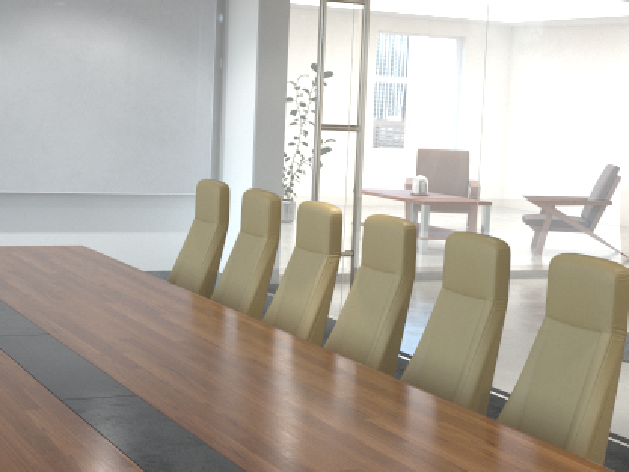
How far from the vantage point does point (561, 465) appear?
393 centimetres

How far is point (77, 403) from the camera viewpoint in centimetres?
451

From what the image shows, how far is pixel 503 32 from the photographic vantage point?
863 cm

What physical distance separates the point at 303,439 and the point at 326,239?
2883 mm

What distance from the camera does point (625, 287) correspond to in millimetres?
4776

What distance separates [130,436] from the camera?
4.10m

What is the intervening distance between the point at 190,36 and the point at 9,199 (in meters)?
2.30

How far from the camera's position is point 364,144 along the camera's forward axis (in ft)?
34.3

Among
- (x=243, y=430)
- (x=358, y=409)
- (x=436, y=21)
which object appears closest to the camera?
(x=243, y=430)

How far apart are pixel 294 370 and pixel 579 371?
1099mm

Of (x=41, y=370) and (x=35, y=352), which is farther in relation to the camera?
(x=35, y=352)

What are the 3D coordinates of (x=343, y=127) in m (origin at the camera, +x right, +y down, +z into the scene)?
(0.23, -0.88, 10.79)

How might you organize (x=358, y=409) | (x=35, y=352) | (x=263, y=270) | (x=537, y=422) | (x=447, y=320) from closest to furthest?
(x=358, y=409)
(x=537, y=422)
(x=35, y=352)
(x=447, y=320)
(x=263, y=270)

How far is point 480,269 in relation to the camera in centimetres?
556

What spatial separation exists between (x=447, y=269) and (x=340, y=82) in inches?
206

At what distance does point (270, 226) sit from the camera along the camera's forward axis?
7.66m

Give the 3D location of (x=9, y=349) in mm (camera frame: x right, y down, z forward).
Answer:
(-1203, 449, 5409)

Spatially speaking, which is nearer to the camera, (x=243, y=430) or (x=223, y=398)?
(x=243, y=430)

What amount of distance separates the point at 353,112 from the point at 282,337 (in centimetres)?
494

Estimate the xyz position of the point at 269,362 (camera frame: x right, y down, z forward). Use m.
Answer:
(-0.18, 0.50, 5.32)

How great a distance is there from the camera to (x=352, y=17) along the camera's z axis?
34.9 ft

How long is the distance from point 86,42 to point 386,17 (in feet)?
11.9
